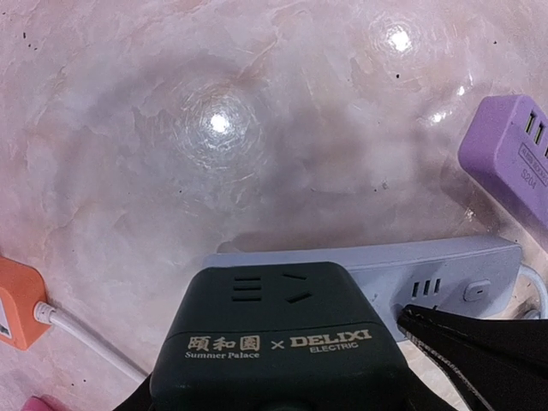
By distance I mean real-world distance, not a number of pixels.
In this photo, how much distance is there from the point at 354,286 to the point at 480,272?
3.36 inches

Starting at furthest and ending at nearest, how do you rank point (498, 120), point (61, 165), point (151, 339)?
point (151, 339) > point (61, 165) > point (498, 120)

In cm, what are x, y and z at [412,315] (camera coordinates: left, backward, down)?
(-6.1, -11.9, 4.9)

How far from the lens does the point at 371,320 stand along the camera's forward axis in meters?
0.067

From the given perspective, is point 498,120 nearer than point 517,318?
Yes

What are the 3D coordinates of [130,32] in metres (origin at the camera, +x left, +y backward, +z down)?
(0.074, -0.125, -0.089)

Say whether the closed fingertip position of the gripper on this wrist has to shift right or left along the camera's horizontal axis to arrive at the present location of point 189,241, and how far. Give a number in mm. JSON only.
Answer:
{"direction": "left", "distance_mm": 45}

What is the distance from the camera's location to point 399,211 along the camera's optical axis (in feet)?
0.492

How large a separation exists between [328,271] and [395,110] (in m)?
0.092

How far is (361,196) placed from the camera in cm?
14.8

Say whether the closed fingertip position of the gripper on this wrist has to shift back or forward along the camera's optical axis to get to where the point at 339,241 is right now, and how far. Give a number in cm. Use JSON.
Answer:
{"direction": "forward", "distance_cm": 5.8}

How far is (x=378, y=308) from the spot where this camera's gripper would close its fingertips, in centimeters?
5.2

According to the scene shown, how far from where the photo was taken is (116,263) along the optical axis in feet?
0.498

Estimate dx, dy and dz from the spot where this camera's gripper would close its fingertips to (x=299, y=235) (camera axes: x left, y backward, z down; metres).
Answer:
(-0.011, -0.057, -0.036)

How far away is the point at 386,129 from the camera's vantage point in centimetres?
14.1

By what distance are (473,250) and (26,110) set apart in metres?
0.254

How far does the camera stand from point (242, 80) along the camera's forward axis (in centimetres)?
13.4

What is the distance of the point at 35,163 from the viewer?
0.451 feet

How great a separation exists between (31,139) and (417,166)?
0.218 metres

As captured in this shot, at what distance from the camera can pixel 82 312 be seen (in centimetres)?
15.9

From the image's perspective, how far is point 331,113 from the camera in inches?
5.45

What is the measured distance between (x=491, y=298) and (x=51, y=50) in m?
0.279

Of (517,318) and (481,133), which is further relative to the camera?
(517,318)

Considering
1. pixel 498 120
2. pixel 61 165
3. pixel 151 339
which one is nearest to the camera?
pixel 498 120

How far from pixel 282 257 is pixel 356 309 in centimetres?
6.0

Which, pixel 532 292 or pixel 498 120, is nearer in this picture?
pixel 498 120

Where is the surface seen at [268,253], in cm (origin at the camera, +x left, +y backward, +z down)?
(0.3, -13.4, 2.1)
